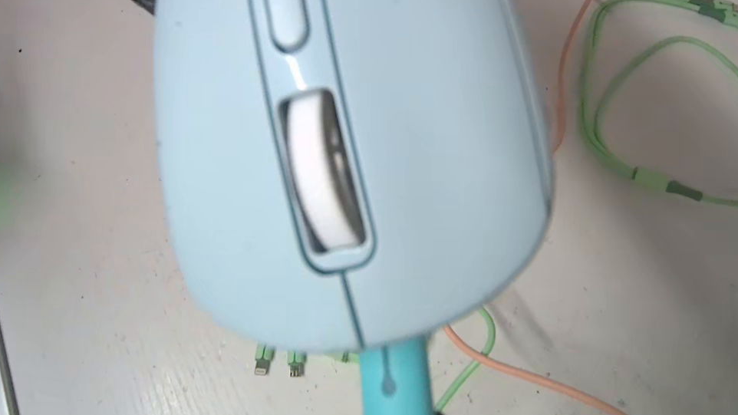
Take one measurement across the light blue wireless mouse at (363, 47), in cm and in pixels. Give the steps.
Actual size ~ 5.2 cm
Endpoints: (156, 99), (512, 11)
Apparent size = sqrt((512 - 156)**2 + (99 - 11)**2) = 367 px
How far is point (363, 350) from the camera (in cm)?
7.0
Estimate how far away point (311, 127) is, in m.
0.066
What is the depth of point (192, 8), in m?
0.072
